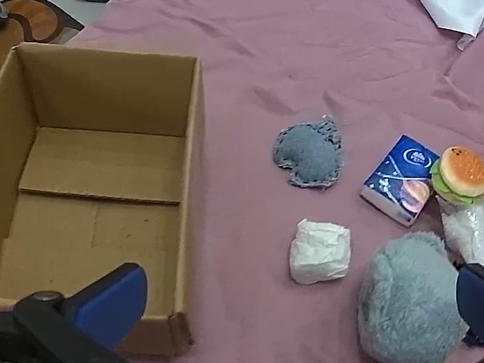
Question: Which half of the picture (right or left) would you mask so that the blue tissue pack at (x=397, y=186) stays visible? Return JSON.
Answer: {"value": "left"}

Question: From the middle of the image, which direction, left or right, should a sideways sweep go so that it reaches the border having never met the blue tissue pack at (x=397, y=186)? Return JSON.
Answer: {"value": "left"}

